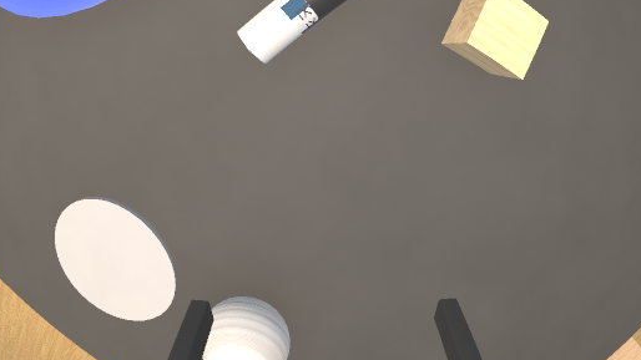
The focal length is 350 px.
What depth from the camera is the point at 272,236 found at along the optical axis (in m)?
0.201

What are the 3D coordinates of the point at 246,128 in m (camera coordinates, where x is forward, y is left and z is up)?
(0.179, 0.039, 0.027)

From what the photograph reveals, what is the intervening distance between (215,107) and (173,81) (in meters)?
0.027

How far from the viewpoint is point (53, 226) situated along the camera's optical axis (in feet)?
0.650

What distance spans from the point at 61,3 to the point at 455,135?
22.5 centimetres

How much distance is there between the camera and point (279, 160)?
0.185 metres

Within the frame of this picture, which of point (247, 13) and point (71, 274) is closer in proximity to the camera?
point (247, 13)

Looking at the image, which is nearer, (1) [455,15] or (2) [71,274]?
(1) [455,15]

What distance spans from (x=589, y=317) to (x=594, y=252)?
0.082 meters

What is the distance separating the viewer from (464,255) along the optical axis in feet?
0.684

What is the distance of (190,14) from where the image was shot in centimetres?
15.7

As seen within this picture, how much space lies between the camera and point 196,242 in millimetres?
202

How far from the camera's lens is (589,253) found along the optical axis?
21.2 cm

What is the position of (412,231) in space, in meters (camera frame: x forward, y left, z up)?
(0.201, -0.055, -0.030)

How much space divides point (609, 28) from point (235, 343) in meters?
0.297

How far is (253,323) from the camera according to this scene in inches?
7.01
